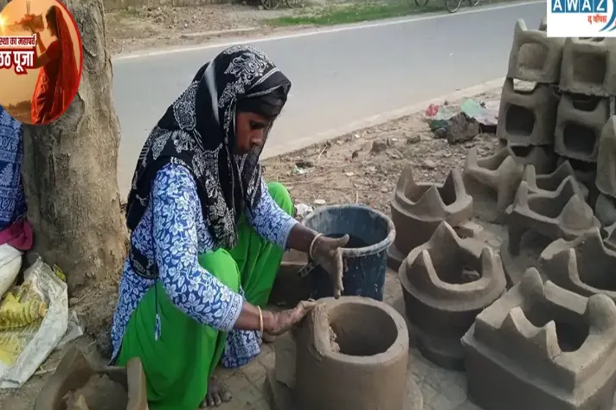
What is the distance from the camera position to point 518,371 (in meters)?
2.16

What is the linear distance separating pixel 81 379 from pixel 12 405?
0.66m

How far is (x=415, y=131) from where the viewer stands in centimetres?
553

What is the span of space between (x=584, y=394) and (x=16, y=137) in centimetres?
242

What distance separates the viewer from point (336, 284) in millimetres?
2303

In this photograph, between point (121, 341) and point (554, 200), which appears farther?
point (554, 200)

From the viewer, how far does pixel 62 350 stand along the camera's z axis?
2651 millimetres

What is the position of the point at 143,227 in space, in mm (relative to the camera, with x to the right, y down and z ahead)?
(-574, 77, 2156)

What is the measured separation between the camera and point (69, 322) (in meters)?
2.71

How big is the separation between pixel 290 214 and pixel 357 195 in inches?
65.4

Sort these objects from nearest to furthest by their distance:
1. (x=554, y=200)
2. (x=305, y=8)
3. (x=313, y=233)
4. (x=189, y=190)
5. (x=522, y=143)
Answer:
(x=189, y=190)
(x=313, y=233)
(x=554, y=200)
(x=522, y=143)
(x=305, y=8)

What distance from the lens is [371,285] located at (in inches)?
101

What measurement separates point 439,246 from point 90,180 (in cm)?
159

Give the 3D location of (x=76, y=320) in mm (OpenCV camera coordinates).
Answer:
(-1017, 508, 2723)

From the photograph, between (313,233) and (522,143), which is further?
(522,143)

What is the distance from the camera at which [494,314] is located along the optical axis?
2288 mm

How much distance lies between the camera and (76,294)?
2885mm

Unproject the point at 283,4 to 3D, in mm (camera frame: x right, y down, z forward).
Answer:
(-543, -4416, 13630)

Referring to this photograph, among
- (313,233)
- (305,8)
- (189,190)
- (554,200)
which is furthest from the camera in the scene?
(305,8)

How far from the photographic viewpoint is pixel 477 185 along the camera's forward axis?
3.73 meters

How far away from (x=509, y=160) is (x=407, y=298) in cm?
138

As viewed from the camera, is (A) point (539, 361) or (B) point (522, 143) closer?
(A) point (539, 361)

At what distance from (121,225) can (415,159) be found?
2.59 metres
